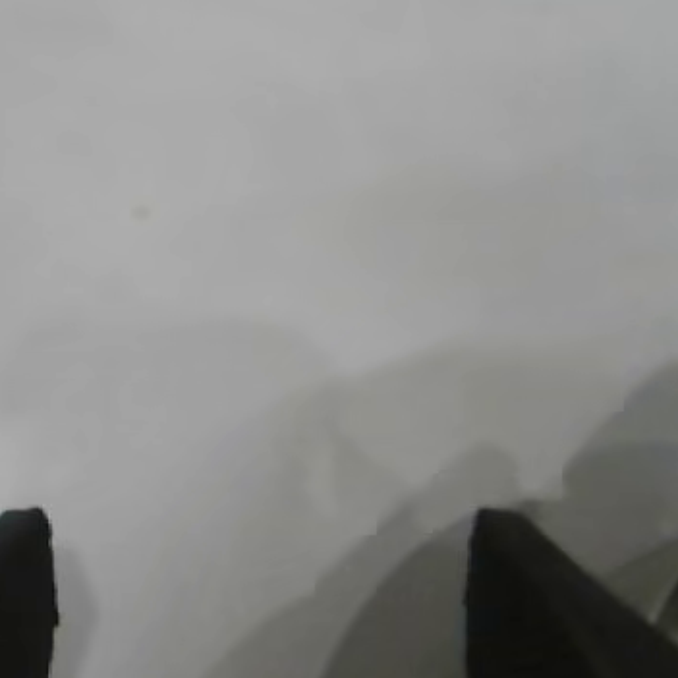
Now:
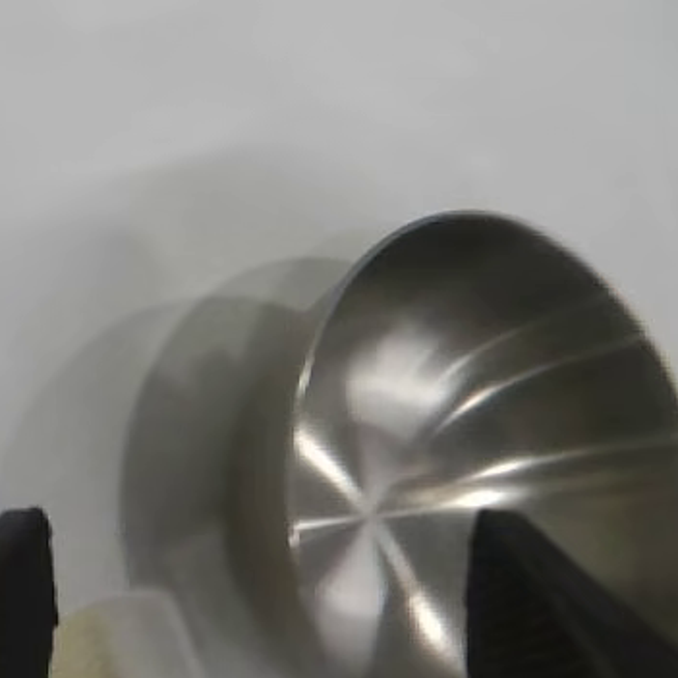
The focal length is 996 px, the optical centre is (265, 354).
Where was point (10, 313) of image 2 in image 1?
[123, 613]
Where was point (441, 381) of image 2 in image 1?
out of view
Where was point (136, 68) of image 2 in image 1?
[297, 262]
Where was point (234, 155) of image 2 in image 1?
[422, 368]
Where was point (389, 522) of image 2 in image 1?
out of view
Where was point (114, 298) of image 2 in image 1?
[266, 579]
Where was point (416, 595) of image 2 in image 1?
out of view
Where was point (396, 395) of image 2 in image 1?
out of view
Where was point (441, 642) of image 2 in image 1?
out of view
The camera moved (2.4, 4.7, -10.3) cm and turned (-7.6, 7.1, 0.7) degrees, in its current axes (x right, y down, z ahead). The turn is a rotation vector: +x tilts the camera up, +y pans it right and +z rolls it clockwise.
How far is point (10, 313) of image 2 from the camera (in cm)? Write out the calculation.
In image 1: (123, 613)
Lens distortion: small
Corrected for the turn = (123, 613) rotated by (7.6, -7.1, -0.7) degrees = (2, 483)
Disparity in y = 483 - 313 = 170 px
Pixels from centre = 483 - 354 = 129 px
Depth = (focal length · move down - pixels from centre · move ahead) / disparity = (996 · 4.7 - 129 · (-10.3)) / 170 = (4681.2 - (-1328.7)) / 170 = 6009.9 / 170 = 35.4 cm
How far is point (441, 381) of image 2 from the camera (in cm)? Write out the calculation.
In image 1: out of view, so can't triangulate
Depth ≈ 44.4 cm
